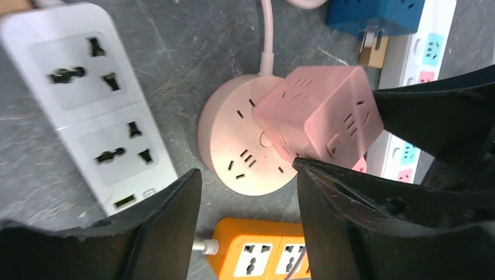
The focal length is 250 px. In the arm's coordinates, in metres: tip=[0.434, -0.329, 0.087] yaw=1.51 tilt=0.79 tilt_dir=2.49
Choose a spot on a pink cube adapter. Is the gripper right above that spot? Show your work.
Pink cube adapter: pixel (317, 115)
Spot straight below the gripper: (217, 152)
Error right in the image ≈ 0.039 m
Error up in the image ≈ 0.032 m
Image right, in the arm's axes = (cos(yaw), sin(yaw)) = (cos(1.51), sin(1.51)) = (0.061, 0.998)
Image up, in the arm's axes = (-sin(yaw), cos(yaw)) = (-0.998, 0.061)
Move = error right × image right + error up × image up = 0.039 × (0.061, 0.998) + 0.032 × (-0.998, 0.061) = (-0.030, 0.041) m
Target = tip + move = (0.434, -0.329) + (-0.030, 0.041) = (0.404, -0.288) m
Distance to move = √((-0.030)² + 0.041²) = 0.051 m
Lined up (within 0.02 m)? 0.051 ≥ 0.02, so no
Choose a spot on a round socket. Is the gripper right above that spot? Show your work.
Round socket: pixel (239, 154)
Spot straight below the gripper: (217, 152)
Error right in the image ≈ 0.018 m
Error up in the image ≈ -0.005 m
Image right, in the arm's axes = (cos(yaw), sin(yaw)) = (cos(1.51), sin(1.51)) = (0.061, 0.998)
Image up, in the arm's axes = (-sin(yaw), cos(yaw)) = (-0.998, 0.061)
Move = error right × image right + error up × image up = 0.018 × (0.061, 0.998) + (-0.005) × (-0.998, 0.061) = (0.006, 0.018) m
Target = tip + move = (0.434, -0.329) + (0.006, 0.018) = (0.440, -0.311) m
Distance to move = √(0.006² + 0.018²) = 0.019 m
Lined up (within 0.02 m)? 0.019 < 0.02, so yes
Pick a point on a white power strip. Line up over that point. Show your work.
White power strip: pixel (60, 40)
Spot straight below the gripper: (217, 152)
Error right in the image ≈ -0.085 m
Error up in the image ≈ 0.073 m
Image right, in the arm's axes = (cos(yaw), sin(yaw)) = (cos(1.51), sin(1.51)) = (0.061, 0.998)
Image up, in the arm's axes = (-sin(yaw), cos(yaw)) = (-0.998, 0.061)
Move = error right × image right + error up × image up = -0.085 × (0.061, 0.998) + 0.073 × (-0.998, 0.061) = (-0.078, -0.080) m
Target = tip + move = (0.434, -0.329) + (-0.078, -0.080) = (0.356, -0.409) m
Distance to move = √((-0.078)² + (-0.080)²) = 0.112 m
Lined up to begin with (within 0.02 m)? 0.112 ≥ 0.02, so no
